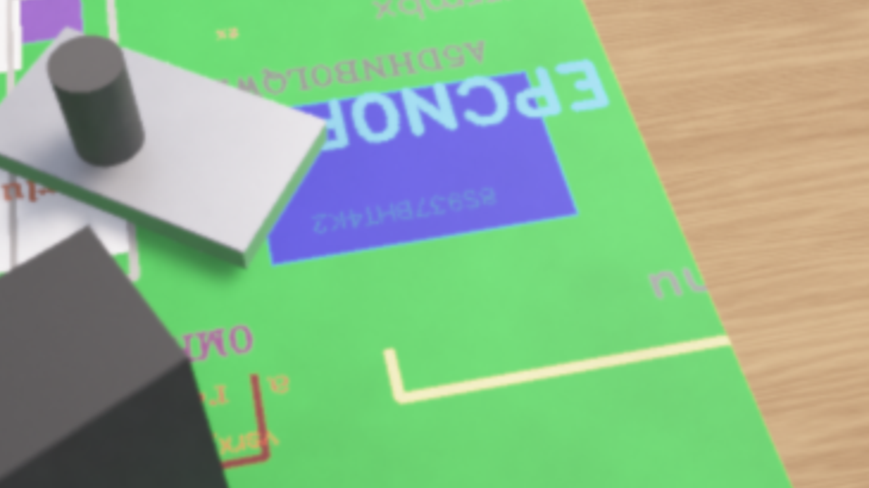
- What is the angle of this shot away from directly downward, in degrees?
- About 34°.
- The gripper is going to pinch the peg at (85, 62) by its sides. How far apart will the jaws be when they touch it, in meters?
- About 0.033 meters.
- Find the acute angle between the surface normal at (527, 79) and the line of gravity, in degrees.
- About 0°.
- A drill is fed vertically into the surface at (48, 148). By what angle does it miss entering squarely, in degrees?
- About 0°.
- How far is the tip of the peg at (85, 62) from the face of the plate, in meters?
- About 0.051 meters.
